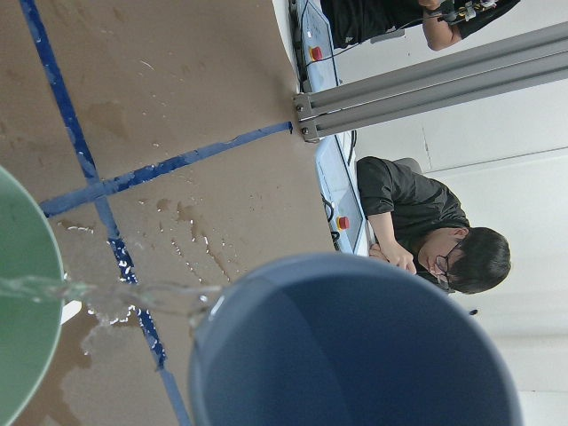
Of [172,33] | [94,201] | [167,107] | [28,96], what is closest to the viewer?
[28,96]

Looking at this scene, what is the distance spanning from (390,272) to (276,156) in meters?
0.340

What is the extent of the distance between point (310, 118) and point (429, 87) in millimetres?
160

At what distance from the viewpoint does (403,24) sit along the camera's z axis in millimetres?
1435

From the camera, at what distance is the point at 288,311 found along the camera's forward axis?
194 millimetres

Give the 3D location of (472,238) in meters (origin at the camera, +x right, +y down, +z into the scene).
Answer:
(0.570, 0.081, 1.247)

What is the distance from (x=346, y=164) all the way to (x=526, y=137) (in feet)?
5.131

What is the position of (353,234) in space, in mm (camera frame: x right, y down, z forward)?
(169, 57, 1015)

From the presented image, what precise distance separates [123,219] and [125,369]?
9.5cm

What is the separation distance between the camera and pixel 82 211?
245 millimetres

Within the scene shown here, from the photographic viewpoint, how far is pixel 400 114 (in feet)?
1.728

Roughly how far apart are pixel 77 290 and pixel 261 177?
0.853 feet

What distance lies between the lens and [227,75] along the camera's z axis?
16.85 inches

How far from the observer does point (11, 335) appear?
0.171 meters

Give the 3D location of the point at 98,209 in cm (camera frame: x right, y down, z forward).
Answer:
(-11.6, -0.1, 25.5)

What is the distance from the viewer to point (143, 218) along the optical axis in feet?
0.949

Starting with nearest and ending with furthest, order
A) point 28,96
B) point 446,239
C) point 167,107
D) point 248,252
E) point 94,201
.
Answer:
point 28,96 < point 94,201 < point 167,107 < point 248,252 < point 446,239

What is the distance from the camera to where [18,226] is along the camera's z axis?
0.567 ft

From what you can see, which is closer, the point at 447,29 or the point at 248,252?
the point at 248,252

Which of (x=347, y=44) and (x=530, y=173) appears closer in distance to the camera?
(x=347, y=44)

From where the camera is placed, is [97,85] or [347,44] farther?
[347,44]

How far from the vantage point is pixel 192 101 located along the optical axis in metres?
0.363

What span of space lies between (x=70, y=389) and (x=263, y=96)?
375mm
